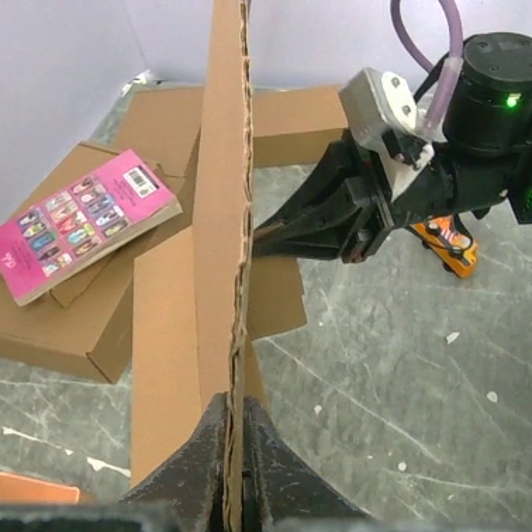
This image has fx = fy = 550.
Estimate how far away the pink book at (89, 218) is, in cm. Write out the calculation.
True size ≈ 19.5 cm
Edges: (2, 271), (156, 178)
Apparent size = √((156 − 2)² + (271 − 178)²) = 180 px
Distance = focal length × true size ÷ apparent size = 550 × 19.5 ÷ 180 = 59.6 cm
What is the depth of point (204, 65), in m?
0.896
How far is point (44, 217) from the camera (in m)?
0.618
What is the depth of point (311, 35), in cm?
78.0
